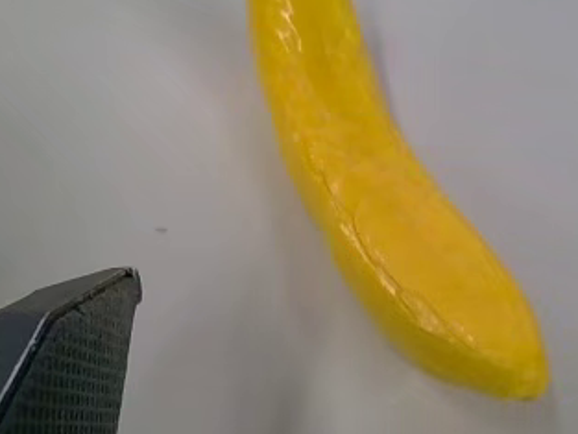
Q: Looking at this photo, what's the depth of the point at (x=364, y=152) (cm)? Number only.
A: 18.4
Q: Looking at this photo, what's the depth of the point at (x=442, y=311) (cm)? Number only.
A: 15.7
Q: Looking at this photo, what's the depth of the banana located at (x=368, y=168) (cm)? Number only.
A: 18.1
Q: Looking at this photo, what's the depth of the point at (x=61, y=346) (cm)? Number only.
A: 7.4
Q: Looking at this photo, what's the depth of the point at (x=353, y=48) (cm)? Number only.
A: 19.8
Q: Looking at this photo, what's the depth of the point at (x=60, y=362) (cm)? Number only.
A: 7.4
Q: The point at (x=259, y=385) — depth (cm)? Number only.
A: 15.4
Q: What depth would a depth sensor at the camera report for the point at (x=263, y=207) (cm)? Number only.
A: 19.2
